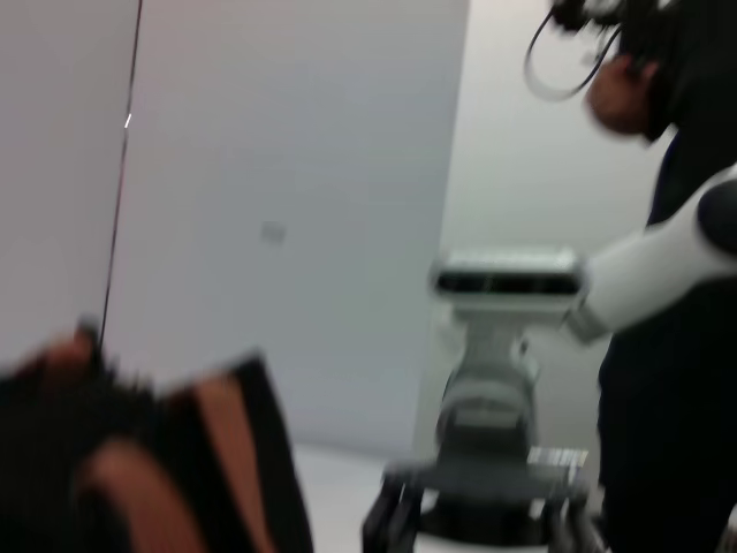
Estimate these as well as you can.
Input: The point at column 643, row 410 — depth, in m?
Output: About 0.950 meters
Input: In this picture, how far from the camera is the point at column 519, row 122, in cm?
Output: About 195.4 centimeters
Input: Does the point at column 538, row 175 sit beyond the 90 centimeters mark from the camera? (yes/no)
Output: Yes
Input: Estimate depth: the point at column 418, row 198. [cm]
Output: About 88.5 centimeters
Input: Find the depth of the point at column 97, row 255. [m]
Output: About 0.907 meters
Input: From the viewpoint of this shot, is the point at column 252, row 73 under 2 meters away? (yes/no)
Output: Yes
